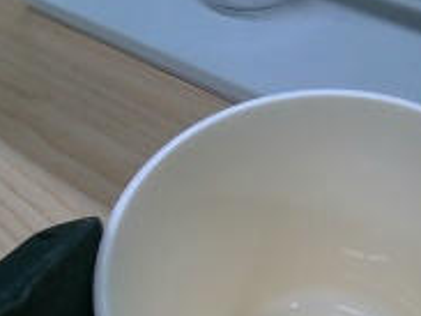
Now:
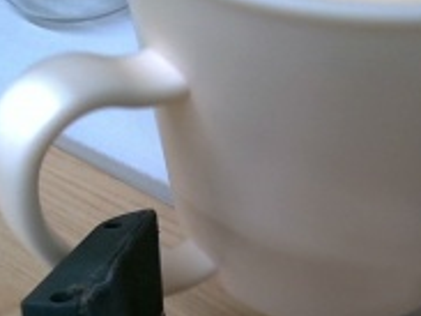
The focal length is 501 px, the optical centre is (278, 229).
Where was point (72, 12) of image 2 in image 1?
[250, 3]
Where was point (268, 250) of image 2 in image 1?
out of view
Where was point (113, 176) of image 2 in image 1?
hidden
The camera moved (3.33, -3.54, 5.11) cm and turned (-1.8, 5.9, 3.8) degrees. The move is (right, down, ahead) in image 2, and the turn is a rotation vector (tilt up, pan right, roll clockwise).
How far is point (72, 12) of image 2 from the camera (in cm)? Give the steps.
In image 1: (250, 3)
Lens distortion: small
Without the rotation = (250, 3) rotated by (1.8, -5.9, -3.8) degrees = (181, -15)
Disparity in x = 181 - 72 = 109 px
Pixels from centre = 181 - 278 = -97 px
Depth = (focal length · move right - pixels from centre · move ahead) / disparity = (501 · 3.33 - (-97) · 5.11) / 109 = (1668.33 - (-495.67)) / 109 = 2164 / 109 = 19.9 cm
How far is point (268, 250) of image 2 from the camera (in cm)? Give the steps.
In image 1: out of view, so can't triangulate
Depth ≈ 9.8 cm
